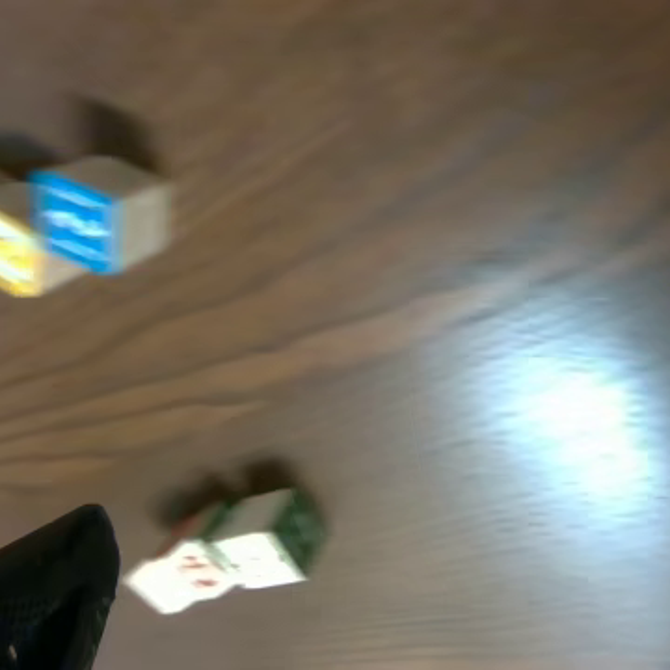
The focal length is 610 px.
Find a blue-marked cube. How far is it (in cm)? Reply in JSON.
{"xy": [101, 201], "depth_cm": 20.1}
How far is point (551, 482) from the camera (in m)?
0.236
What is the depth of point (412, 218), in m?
0.205
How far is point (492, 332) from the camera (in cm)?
21.5
